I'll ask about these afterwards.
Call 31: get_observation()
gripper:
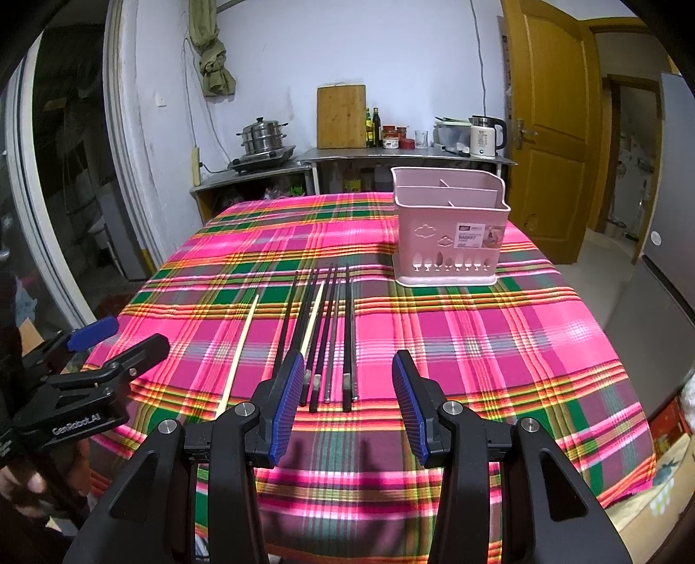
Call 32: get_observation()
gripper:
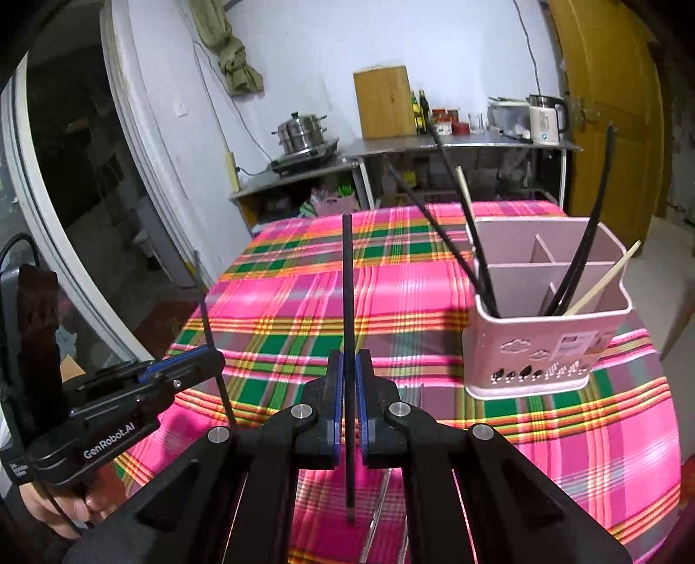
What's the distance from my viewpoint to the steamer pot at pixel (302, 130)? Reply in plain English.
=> Maybe 1190mm.
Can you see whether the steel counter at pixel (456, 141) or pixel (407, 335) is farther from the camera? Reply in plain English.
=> The steel counter at pixel (456, 141), I'd say.
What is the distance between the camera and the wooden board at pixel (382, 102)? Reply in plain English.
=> Its depth is about 1224mm.
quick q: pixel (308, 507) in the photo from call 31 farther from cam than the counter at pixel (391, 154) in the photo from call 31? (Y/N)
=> N
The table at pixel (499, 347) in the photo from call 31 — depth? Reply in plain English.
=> 252mm.
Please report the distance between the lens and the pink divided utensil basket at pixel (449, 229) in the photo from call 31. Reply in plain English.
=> The depth is 300mm.
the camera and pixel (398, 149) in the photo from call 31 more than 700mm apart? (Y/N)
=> Y
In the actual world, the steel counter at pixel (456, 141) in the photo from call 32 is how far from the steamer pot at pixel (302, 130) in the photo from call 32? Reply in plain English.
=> Straight line: 768mm.
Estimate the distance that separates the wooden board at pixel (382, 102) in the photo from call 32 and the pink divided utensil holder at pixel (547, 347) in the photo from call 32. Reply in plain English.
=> Just about 1537mm.
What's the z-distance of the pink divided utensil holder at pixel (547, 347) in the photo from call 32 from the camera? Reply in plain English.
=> The pink divided utensil holder at pixel (547, 347) in the photo from call 32 sits about 165mm away.
